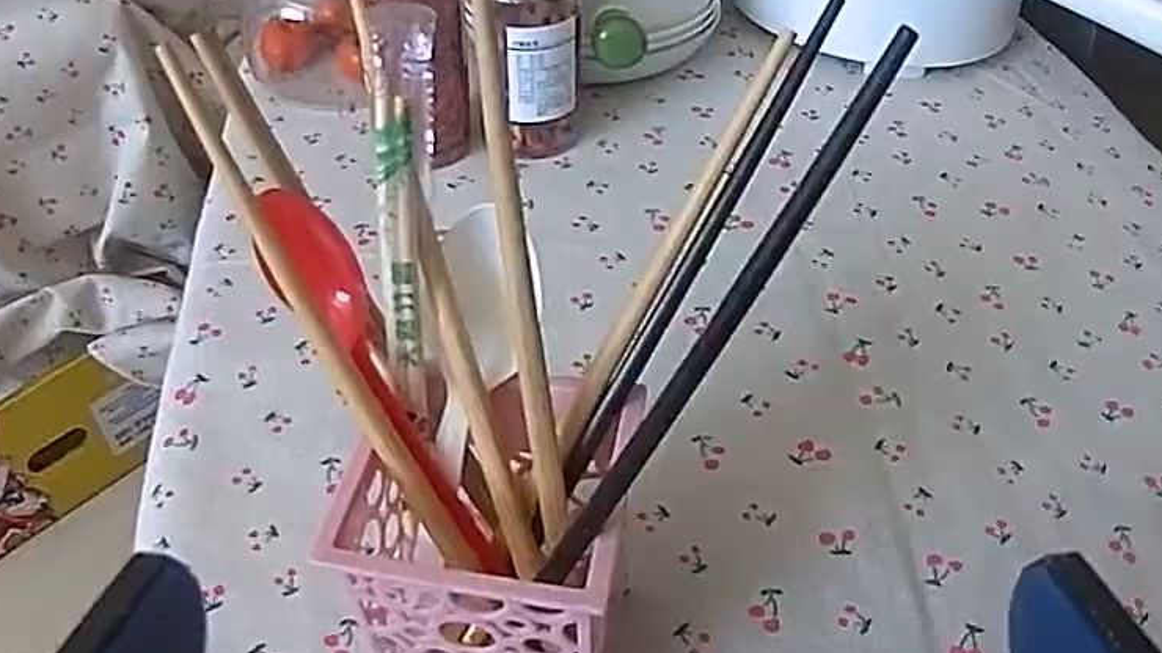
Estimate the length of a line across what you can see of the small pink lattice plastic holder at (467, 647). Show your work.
Actual span: about 7.9 cm
Opposite edges: (311, 559), (607, 643)
Span in the image = sqrt((607 - 311)^2 + (643 - 559)^2) = 308 px
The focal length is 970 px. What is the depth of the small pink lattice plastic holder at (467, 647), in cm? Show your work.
Distance = focal length * actual span / span in the image = 970 * 7.9 / 308 = 24.9 cm
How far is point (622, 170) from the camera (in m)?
0.53
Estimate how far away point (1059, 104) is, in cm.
59.9
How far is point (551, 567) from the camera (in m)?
0.24
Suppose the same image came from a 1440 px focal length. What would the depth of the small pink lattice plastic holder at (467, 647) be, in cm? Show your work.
Distance = focal length * actual span / span in the image = 1440 * 7.9 / 308 = 36.9 cm
